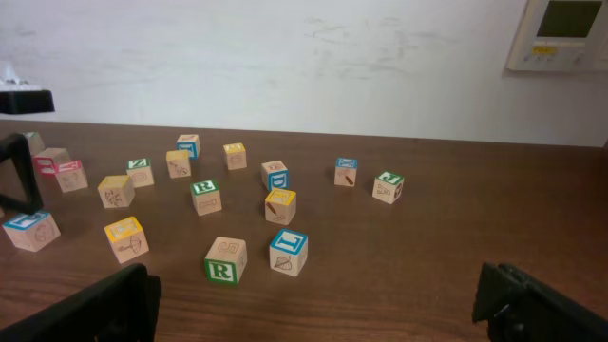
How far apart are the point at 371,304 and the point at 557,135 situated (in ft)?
1.898

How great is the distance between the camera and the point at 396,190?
41.6 centimetres

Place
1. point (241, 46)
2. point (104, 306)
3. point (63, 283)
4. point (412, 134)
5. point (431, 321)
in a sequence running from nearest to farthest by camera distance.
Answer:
point (104, 306) → point (431, 321) → point (63, 283) → point (241, 46) → point (412, 134)

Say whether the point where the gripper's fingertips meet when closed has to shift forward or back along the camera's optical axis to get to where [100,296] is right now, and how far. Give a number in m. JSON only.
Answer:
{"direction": "back", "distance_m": 0.025}

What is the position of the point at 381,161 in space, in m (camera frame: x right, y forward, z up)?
(0.139, 0.534, 0.015)

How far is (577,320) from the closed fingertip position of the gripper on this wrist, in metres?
0.065

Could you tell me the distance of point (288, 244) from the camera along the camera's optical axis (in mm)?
303

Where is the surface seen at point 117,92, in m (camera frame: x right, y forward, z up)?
(-0.367, 0.610, 0.154)

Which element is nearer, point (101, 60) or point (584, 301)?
point (584, 301)

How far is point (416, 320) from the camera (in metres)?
0.270

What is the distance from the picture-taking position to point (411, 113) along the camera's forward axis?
598 mm

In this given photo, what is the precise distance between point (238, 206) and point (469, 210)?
0.311 m

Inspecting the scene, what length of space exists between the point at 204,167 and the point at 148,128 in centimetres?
22.1

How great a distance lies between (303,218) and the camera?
39.1 centimetres

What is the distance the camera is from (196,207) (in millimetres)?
388

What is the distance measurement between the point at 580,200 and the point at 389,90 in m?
0.336

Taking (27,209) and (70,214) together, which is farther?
(70,214)

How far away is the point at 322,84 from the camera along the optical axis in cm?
57.9

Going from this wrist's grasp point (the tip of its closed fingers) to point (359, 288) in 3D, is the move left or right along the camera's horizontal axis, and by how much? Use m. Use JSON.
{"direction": "right", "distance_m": 0.057}

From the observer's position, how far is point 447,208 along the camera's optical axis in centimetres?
41.6

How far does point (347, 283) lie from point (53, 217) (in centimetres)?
36.4

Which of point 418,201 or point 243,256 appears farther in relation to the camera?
point 418,201

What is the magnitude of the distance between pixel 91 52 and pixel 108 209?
35.6 cm

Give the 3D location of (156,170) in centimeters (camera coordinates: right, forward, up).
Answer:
(-22.8, 48.3, -0.1)

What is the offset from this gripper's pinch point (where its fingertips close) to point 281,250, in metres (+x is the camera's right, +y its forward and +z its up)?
(-0.019, 0.202, -0.043)

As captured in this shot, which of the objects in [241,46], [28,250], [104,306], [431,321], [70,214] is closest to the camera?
[104,306]

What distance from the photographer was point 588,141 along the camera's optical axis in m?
0.606
